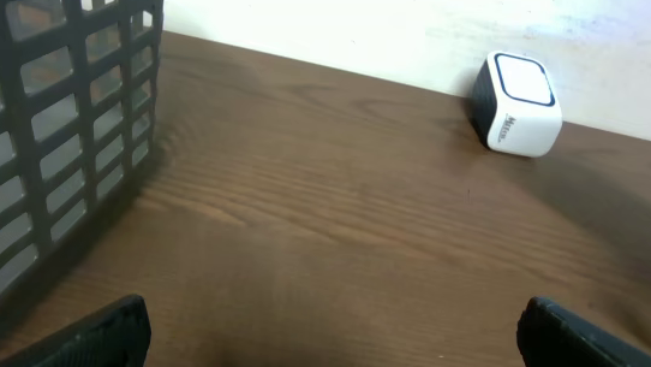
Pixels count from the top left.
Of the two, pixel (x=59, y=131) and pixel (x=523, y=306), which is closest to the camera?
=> pixel (x=59, y=131)
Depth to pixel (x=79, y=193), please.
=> ~21.9 cm
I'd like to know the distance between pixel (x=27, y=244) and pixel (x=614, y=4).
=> ~66.8 cm
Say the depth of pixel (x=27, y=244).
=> ~18.9 cm
